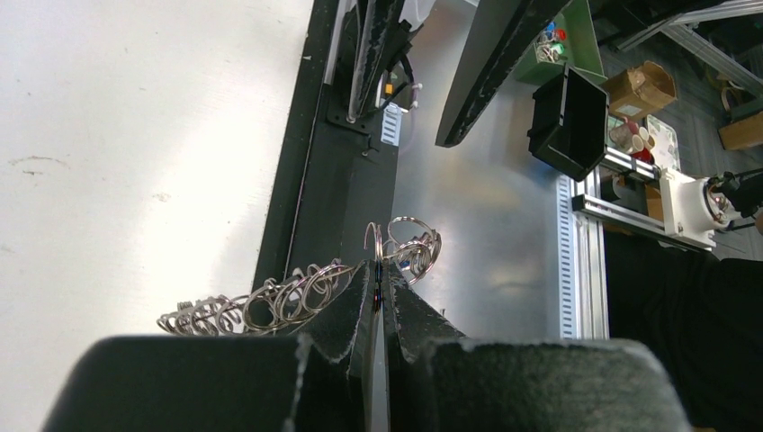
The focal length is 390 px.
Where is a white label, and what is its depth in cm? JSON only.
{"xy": [626, 110], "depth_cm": 234.9}
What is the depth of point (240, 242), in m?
0.450
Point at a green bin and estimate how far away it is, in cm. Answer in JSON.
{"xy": [534, 72], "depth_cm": 72.8}
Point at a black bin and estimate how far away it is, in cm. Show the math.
Pixel: (576, 153)
Edge pixels: (532, 97), (604, 148)
Size in the image = √((604 - 532)² + (148 - 97)²) = 88 px
Actual size ≈ 16.1 cm
Depth = focal length · actual size / size in the image = 390 · 16.1 / 88 = 71.4 cm
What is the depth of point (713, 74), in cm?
313.2
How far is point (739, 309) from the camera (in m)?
0.792
